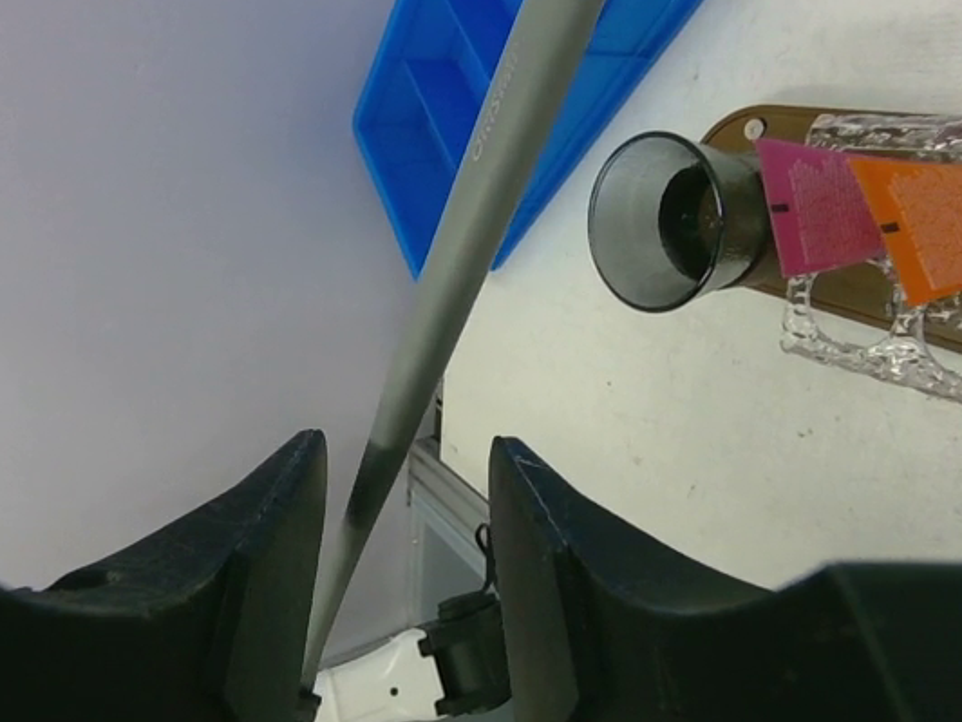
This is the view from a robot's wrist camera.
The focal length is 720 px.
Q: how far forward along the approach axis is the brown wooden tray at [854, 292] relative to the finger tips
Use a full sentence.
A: Depth-wise, along the approach, the brown wooden tray lies in front of the fingers by 12.0 centimeters.
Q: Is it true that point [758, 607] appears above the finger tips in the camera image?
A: No.
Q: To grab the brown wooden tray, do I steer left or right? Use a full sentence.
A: To center on the brown wooden tray, the arm must translate right.
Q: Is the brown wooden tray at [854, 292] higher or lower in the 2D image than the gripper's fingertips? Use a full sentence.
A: The brown wooden tray at [854, 292] is higher in the 2D image.
